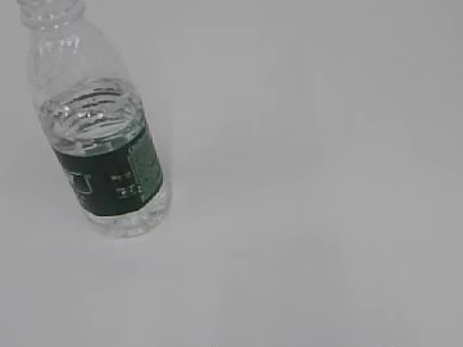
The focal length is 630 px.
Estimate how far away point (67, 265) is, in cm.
41.9
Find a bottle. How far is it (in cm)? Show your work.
Pixel: (98, 115)
Endpoints: (42, 123), (129, 81)
Span in pixels = √((129 − 42)² + (123 − 81)²) = 97 px
Real span ≈ 5.6 cm
Distance = focal length × real span ÷ span in pixels = 630 × 5.6 ÷ 97 = 36.4 cm
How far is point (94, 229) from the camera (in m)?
0.437
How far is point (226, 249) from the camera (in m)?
0.425
